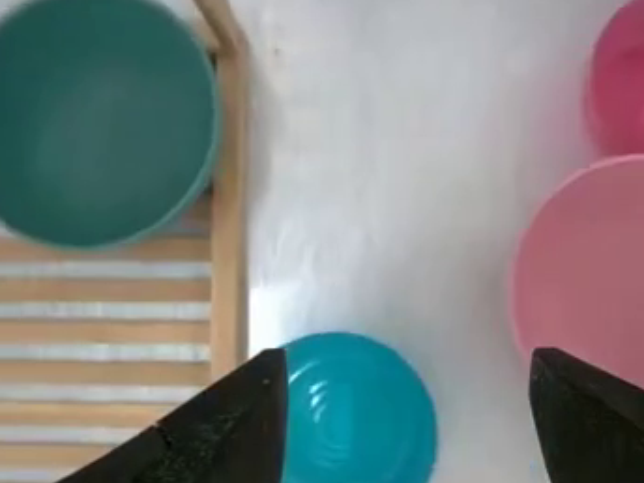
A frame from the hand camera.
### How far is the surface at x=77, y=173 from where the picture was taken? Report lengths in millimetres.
386 mm

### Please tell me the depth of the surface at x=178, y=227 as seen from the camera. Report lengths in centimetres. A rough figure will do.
41 cm

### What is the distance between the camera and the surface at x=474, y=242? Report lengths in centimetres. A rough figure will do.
40 cm

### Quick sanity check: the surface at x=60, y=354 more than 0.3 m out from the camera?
yes

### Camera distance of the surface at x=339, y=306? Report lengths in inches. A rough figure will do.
16 in

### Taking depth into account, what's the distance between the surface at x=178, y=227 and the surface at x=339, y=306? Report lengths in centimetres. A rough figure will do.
12 cm

